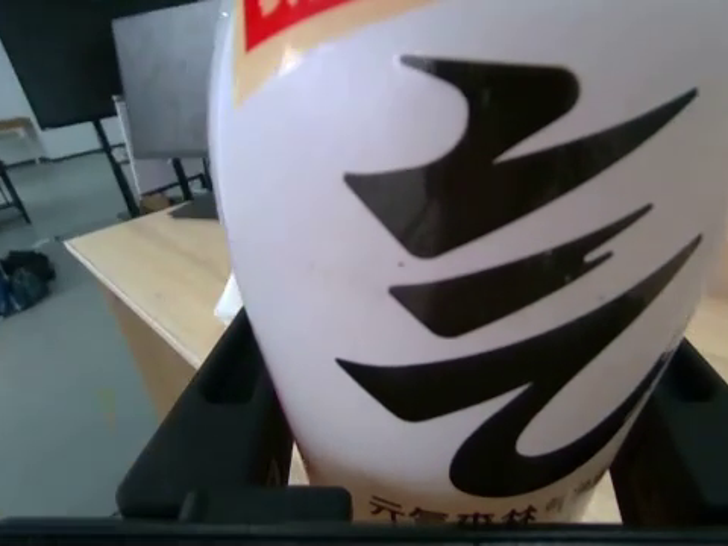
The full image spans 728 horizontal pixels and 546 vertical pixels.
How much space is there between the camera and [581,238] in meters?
0.054

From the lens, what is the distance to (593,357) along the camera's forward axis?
0.063 m

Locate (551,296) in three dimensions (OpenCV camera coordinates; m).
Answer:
(0.022, 0.003, 0.057)

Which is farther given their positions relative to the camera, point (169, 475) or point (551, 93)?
point (169, 475)

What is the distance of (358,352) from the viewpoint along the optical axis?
0.065 meters

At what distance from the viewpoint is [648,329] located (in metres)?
0.062

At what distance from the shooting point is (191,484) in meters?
0.068

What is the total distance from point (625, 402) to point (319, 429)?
0.153ft

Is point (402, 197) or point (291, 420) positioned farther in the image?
point (291, 420)

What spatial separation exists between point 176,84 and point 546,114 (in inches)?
44.75

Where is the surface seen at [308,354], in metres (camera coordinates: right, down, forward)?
(-0.007, 0.011, 0.070)

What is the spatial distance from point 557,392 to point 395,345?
23mm

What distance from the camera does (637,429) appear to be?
0.266ft

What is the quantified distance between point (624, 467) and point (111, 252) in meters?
1.002

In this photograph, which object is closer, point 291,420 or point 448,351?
point 448,351

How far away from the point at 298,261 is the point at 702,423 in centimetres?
6.5

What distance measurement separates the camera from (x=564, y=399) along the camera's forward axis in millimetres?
66

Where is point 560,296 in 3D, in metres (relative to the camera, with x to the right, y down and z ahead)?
(0.023, 0.003, 0.057)

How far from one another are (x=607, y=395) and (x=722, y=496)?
0.74 inches

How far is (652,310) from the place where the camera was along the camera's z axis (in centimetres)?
6.1

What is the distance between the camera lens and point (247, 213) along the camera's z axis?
0.212 ft
